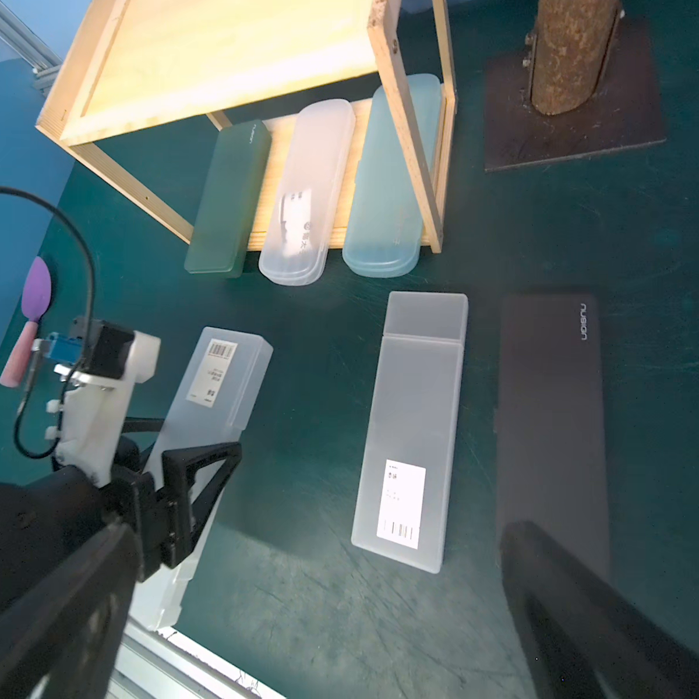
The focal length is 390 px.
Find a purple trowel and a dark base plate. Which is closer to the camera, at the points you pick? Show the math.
Purple trowel: at (35, 289), depth ≈ 67.7 cm
Dark base plate: at (618, 122), depth ≈ 36.0 cm
Depths: 36.0 < 67.7
Answer: dark base plate
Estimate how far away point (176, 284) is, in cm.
54.2
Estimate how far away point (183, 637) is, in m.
0.384
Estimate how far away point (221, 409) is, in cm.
33.0
